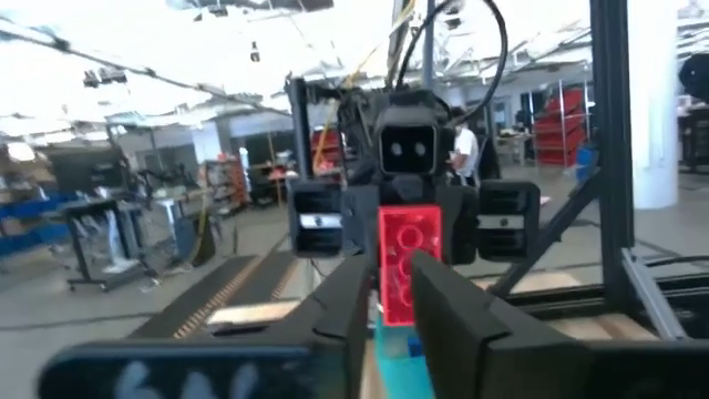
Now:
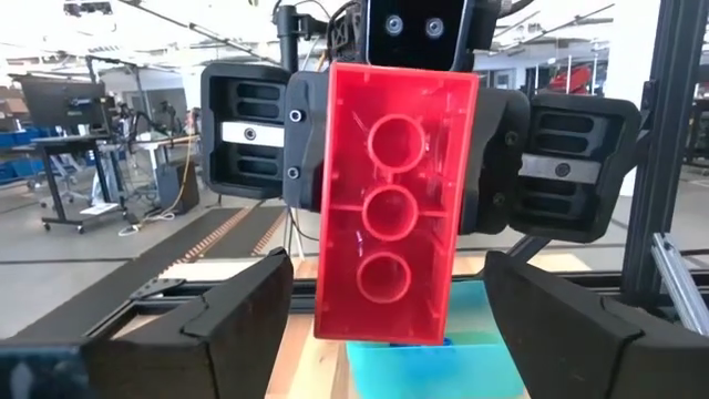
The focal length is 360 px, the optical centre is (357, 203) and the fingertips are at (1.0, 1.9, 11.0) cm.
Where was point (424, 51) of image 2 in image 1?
[416, 163]
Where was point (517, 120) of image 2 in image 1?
[471, 202]
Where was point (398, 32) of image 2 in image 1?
[399, 153]
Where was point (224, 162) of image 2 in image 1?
[303, 240]
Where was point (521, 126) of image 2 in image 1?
[474, 204]
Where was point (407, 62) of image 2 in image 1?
[407, 170]
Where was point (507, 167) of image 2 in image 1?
[470, 227]
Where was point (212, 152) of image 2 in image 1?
[297, 236]
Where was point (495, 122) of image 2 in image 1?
[458, 208]
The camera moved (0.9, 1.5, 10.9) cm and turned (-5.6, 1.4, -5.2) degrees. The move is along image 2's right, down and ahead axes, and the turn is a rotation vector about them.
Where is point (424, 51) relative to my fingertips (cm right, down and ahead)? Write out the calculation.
In image 1: (416, 163)
Lens distortion: small
With the camera's turn undone = (416, 163) rotated by (5.6, -1.4, 5.2) degrees = (413, 132)
Disparity in y = 132 − 51 = 81 px
Pixels from centre = 132 − 203 = -71 px
Depth = (focal length × move down − pixels from centre × move ahead) / disparity = (360 × 1.5 − (-71) × 10.9) / 81 = (540 − (-773.9)) / 81 = 1313.9 / 81 = 16.2 cm
Right of the camera = (x − centre x) × depth / focal length = (424 − 357) × 16.2 / 360 = 3.0 cm
Down from the camera = (y − centre y) × depth / focal length = (51 − 203) × 16.2 / 360 = -6.8 cm
Offset = (right, down, depth) − fingertips = (3.0, -6.8, 16.2) − (1.0, 1.9, 11.0) = (2.0, -8.7, 5.2) cm
Would closing now pinch that exact spot? no
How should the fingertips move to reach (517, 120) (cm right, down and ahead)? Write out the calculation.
In image 1: (471, 202)
Lens distortion: small
With the camera's turn undone = (471, 202) rotated by (5.6, -1.4, 5.2) degrees = (463, 177)
Disparity in y = 177 − 120 = 57 px
Pixels from centre = 177 − 203 = -26 px
Depth = (focal length × move down − pixels from centre × move ahead) / disparity = (360 × 1.5 − (-26) × 10.9) / 57 = (540 − (-283.4)) / 57 = 823.4 / 57 = 14.4 cm
Right of the camera = (x − centre x) × depth / focal length = (517 − 357) × 14.4 / 360 = 6.4 cm
Down from the camera = (y − centre y) × depth / focal length = (120 − 203) × 14.4 / 360 = -3.3 cm
Offset = (right, down, depth) − fingertips = (6.4, -3.3, 14.4) − (1.0, 1.9, 11.0) = (5.4, -5.2, 3.4) cm
Would closing now pinch that exact spot? no
